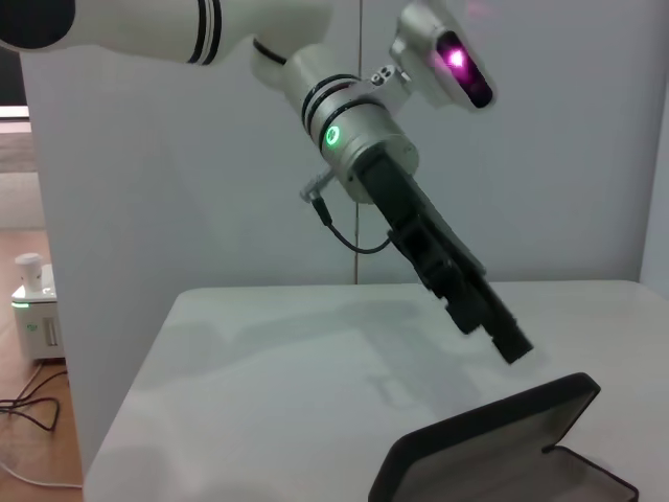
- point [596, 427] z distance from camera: 0.512 meters
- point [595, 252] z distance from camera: 0.813 meters
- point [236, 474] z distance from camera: 0.459 meters
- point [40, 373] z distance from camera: 1.930 meters
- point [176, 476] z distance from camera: 0.456 meters
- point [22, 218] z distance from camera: 3.261 meters
